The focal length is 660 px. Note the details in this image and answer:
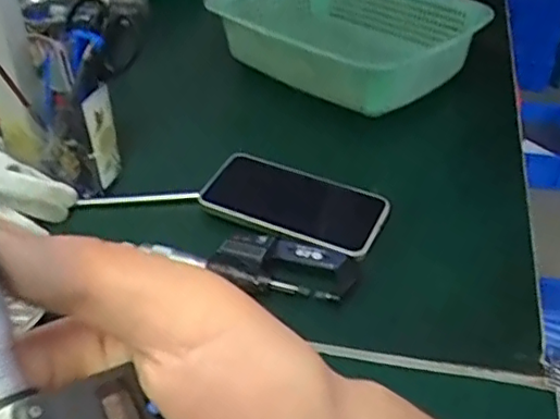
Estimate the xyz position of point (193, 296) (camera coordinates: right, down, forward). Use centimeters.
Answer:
(-2.1, 2.1, 15.7)

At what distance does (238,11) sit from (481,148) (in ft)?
1.002

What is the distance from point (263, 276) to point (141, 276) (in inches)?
13.47

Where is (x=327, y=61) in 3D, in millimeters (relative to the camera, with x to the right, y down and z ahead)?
(46, -143, 635)

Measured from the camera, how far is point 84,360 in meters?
0.164

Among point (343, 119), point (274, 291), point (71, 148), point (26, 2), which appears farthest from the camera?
point (26, 2)

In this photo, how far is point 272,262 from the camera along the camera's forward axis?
51.5 centimetres

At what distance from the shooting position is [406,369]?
44.0 centimetres

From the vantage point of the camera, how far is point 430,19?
72.6 centimetres

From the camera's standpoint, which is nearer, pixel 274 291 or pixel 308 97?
pixel 274 291

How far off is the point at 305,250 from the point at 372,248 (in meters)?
0.055

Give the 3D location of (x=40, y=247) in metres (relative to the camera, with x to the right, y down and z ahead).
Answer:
(-0.053, 0.008, 0.147)

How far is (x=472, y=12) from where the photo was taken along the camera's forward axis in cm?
67.3

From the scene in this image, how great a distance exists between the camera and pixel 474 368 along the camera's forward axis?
1.445 ft

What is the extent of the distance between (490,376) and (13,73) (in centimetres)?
42.5

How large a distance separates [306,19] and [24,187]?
0.422 meters

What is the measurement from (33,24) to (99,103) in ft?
0.839

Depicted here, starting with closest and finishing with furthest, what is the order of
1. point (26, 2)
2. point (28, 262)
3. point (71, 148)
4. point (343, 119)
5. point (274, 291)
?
point (28, 262), point (274, 291), point (71, 148), point (343, 119), point (26, 2)

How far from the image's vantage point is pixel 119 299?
0.151 meters

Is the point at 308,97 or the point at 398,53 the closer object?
the point at 308,97

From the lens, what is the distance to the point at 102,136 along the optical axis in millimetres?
565

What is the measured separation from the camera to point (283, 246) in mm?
520
